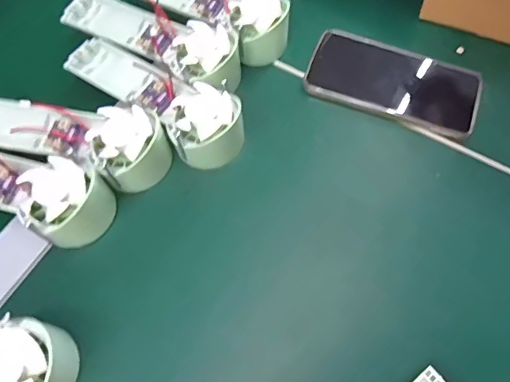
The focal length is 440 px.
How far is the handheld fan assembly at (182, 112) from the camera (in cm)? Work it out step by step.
Edges: (86, 39), (237, 157)
Physical size ≈ 17.1 cm
Size in pixels = √((237 - 86)² + (157 - 39)²) = 192 px
Depth = focal length × physical size / size in pixels = 440 × 17.1 / 192 = 39.2 cm
